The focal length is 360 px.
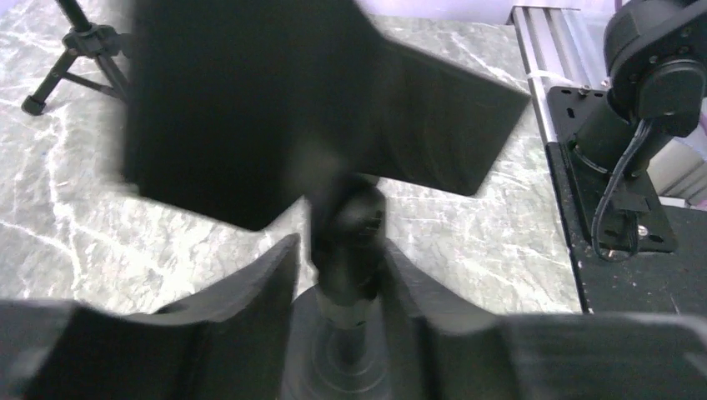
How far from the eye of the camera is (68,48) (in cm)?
32.5

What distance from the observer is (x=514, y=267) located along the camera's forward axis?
285 mm

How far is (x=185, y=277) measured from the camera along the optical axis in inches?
10.88

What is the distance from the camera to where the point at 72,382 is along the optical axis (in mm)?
35

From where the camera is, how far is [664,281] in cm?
27.5

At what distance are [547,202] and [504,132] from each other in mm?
271

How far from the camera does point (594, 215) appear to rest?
292mm

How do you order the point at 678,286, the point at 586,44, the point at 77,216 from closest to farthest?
the point at 678,286 < the point at 77,216 < the point at 586,44

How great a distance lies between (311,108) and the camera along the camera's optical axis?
0.211 ft

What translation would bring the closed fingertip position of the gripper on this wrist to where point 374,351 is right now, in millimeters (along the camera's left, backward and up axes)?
(-21, -87, -81)

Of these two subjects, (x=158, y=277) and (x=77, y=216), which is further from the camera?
(x=77, y=216)

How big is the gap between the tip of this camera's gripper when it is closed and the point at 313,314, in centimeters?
12.1

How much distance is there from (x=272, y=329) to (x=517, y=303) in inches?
8.82

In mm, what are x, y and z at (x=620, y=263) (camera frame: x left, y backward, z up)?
(-214, -285, -49)

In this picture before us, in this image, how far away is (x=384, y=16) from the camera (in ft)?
1.648

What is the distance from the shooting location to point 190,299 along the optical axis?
0.276ft

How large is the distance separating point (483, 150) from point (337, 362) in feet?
0.616

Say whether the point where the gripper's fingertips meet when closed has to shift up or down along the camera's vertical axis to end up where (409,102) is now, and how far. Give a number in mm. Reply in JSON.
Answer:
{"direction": "up", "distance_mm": 40}

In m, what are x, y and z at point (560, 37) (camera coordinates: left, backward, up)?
(-0.275, -0.471, 0.219)

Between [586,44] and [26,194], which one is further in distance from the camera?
[586,44]

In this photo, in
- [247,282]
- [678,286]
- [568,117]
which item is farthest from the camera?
[568,117]

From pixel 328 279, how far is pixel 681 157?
0.409 metres

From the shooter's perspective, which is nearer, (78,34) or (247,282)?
(247,282)

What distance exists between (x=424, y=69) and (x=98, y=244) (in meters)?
0.316

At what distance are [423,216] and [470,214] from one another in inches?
1.62

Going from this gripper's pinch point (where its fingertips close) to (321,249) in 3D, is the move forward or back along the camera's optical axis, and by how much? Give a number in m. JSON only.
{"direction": "back", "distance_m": 0.046}

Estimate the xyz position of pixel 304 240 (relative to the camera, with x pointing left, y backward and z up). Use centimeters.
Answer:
(3.9, -29.7, -3.1)
